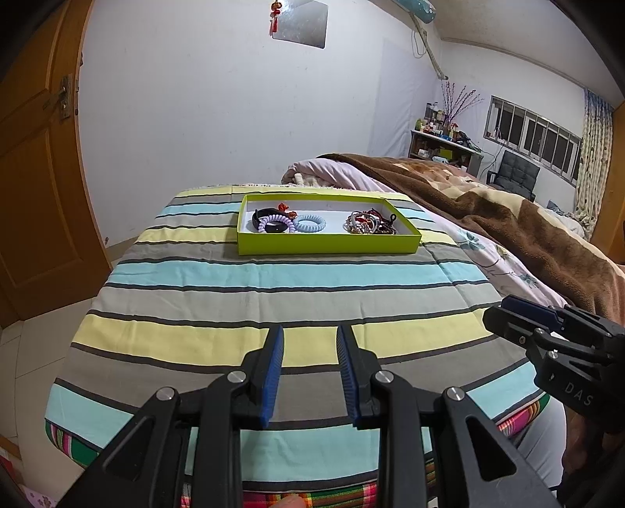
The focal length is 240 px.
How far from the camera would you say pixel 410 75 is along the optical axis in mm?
1608

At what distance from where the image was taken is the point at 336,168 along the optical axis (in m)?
0.76

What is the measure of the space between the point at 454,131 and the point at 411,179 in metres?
2.07

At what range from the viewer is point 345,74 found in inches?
51.39

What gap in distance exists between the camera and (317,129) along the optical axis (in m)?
1.47

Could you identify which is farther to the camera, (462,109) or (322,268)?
(462,109)

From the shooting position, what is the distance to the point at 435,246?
0.38 meters

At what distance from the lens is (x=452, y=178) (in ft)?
3.67

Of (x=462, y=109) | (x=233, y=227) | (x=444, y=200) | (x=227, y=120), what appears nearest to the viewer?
(x=233, y=227)

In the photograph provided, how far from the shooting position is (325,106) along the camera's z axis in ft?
4.58

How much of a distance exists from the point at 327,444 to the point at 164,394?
0.13m

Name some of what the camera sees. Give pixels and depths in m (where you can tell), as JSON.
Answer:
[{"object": "lime green tray", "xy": [328, 243], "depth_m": 0.328}, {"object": "striped cloth", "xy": [274, 297], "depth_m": 0.264}, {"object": "brown blanket", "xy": [508, 219], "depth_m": 0.565}, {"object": "lilac coil tie", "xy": [276, 224]}, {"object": "light blue coil tie", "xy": [309, 224]}]

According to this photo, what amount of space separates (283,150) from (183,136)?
65.3 centimetres

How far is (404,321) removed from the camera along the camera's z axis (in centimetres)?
24.9

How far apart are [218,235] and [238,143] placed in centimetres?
112.8

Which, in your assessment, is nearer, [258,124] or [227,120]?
[227,120]

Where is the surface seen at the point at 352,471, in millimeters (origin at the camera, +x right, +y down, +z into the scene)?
(31, 143, 122)

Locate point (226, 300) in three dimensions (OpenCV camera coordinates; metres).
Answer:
(-0.090, 0.035, 0.253)
